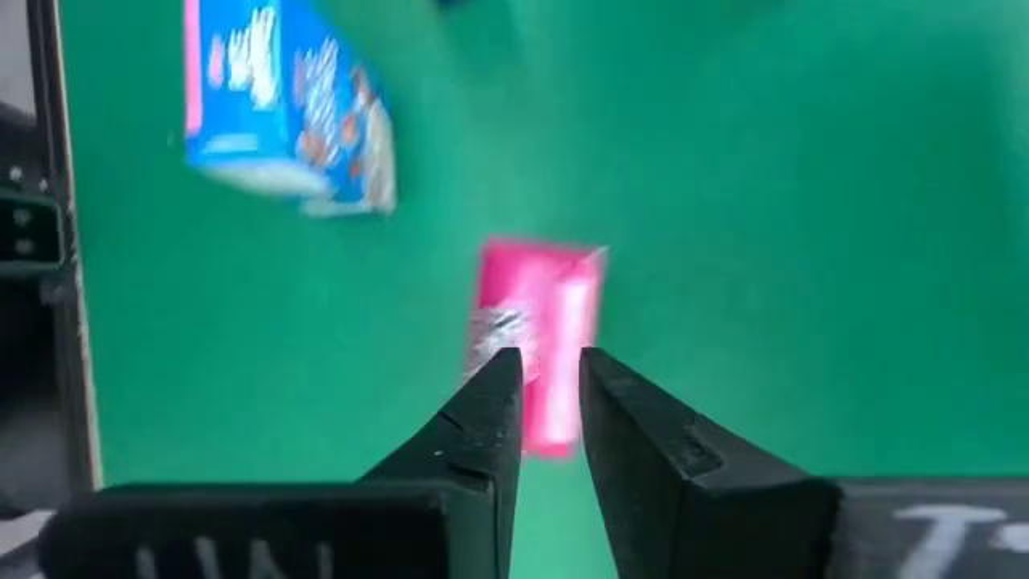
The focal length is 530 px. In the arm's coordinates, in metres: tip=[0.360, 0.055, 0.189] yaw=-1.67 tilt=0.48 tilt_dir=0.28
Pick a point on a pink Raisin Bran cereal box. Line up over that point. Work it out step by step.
Pink Raisin Bran cereal box: at (541, 279)
Where the gripper would land: (595, 349)
Error right in the picture ≈ -0.014 m
Error up in the picture ≈ 0.027 m
Picture right, in the arm's axes = (cos(yaw), sin(yaw)) = (cos(-1.67), sin(-1.67)) = (-0.099, -0.995)
Picture up, in the arm's axes = (-sin(yaw), cos(yaw)) = (0.995, -0.099)
Move = error right × picture right + error up × picture up = -0.014 × (-0.099, -0.995) + 0.027 × (0.995, -0.099) = (0.028, 0.011) m
Target = tip + move = (0.360, 0.055) + (0.028, 0.011) = (0.388, 0.066) m
Length of the move = √(0.028² + 0.011²) = 0.030 m
Lined up already (within 0.02 m)? 0.030 ≥ 0.02, so no
